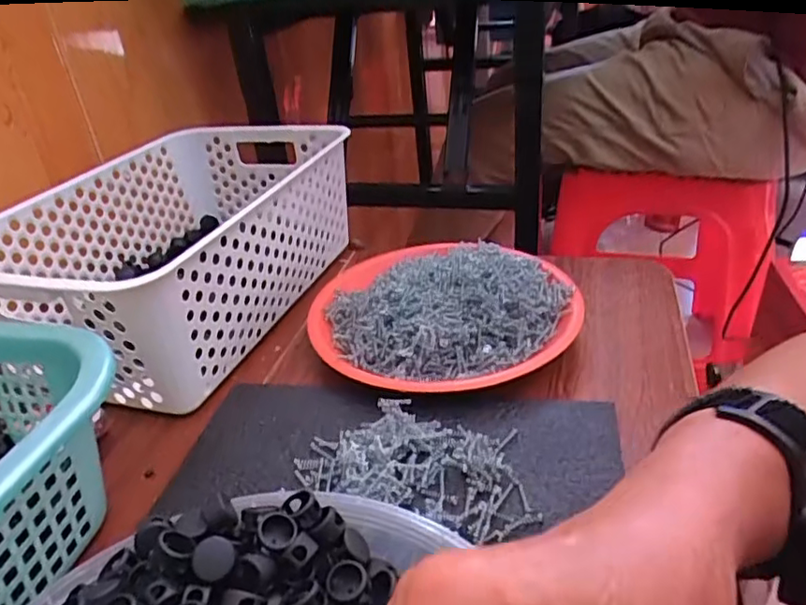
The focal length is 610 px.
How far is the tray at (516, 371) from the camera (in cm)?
45.1
